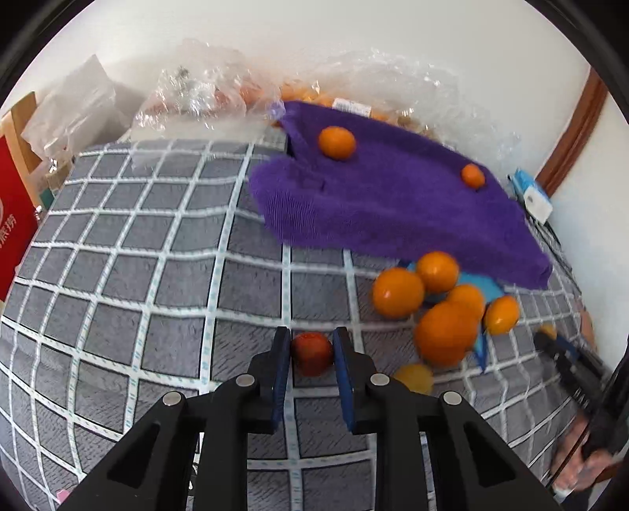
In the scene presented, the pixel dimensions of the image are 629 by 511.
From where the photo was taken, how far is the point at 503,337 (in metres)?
0.16

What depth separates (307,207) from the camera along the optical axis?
140mm

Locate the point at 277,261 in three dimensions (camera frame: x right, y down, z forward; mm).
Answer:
(-22, -7, 154)

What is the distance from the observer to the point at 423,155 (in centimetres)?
29.1

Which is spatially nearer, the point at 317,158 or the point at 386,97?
the point at 317,158

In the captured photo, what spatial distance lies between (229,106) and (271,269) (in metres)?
0.21

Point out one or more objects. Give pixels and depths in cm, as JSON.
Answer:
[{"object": "small yellow fruit", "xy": [414, 378], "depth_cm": 11.1}, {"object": "small red fruit", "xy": [313, 353], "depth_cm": 10.9}]

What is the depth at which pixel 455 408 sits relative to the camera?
0.193 feet

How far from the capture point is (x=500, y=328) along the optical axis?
5.81 inches

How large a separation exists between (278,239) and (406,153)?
0.25 metres

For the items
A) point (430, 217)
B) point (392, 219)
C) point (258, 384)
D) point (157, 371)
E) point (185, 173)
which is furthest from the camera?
point (430, 217)

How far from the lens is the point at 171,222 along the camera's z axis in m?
0.15

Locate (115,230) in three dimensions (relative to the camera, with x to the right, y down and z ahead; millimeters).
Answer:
(-147, -32, 137)

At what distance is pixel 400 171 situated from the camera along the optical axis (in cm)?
25.4

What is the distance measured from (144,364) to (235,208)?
0.397 feet

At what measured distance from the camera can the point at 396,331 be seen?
5.61 inches

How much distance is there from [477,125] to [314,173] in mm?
392

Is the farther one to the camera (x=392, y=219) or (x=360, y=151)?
(x=360, y=151)
